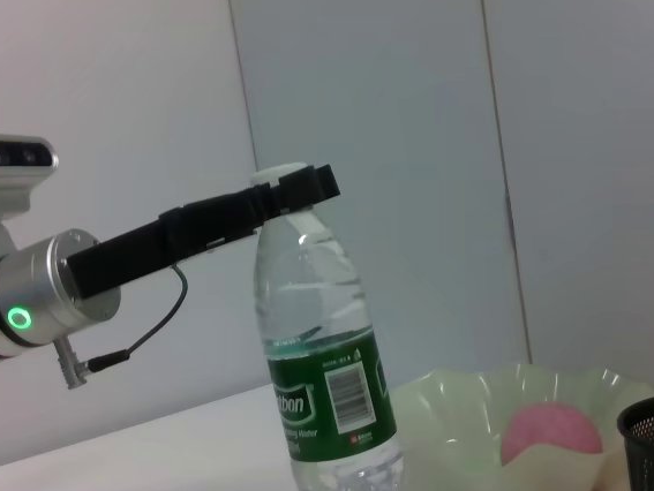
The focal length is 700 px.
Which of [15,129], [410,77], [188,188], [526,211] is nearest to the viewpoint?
[526,211]

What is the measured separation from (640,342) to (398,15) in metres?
0.369

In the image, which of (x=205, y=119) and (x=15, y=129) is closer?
(x=15, y=129)

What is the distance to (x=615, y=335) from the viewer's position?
55.6 centimetres

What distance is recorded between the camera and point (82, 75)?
803 mm

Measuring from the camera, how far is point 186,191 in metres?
0.870

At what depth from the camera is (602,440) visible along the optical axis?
0.467 metres

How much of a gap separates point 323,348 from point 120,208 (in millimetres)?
533

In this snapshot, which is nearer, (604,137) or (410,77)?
(604,137)

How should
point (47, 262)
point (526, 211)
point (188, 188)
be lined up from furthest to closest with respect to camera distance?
point (188, 188) → point (526, 211) → point (47, 262)

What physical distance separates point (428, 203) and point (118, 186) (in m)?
0.373

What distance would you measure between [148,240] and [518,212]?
0.356 metres

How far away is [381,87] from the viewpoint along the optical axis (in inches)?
27.97

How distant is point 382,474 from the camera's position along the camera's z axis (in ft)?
1.216

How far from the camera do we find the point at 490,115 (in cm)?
61.2

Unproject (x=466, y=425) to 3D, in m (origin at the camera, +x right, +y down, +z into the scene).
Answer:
(0.118, 0.153, 0.595)

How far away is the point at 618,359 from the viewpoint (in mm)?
558

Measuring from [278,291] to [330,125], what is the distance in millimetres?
448

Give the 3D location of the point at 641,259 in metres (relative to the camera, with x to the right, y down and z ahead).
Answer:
(0.236, 0.011, 0.529)

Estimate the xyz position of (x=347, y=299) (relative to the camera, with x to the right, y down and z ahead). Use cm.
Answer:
(1.1, 2.8, 36.6)

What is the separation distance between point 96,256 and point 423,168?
38.8 cm

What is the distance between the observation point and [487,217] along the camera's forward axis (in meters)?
0.635

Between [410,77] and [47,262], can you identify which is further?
[410,77]
